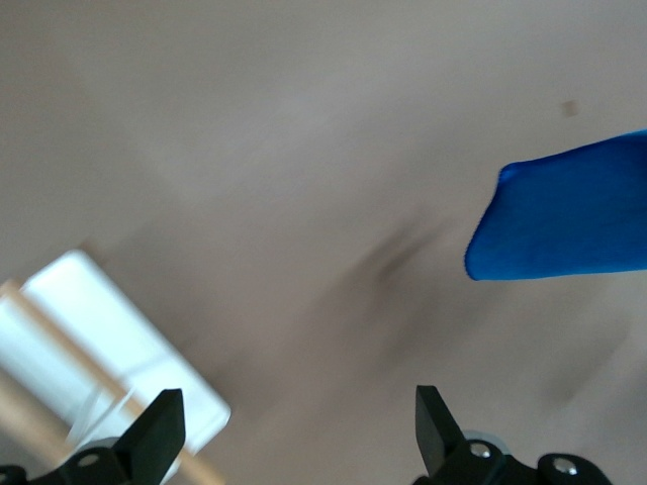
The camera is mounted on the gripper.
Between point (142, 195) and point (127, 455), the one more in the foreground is point (127, 455).
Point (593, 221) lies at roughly 28.1 cm from the camera.
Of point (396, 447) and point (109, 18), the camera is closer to point (109, 18).
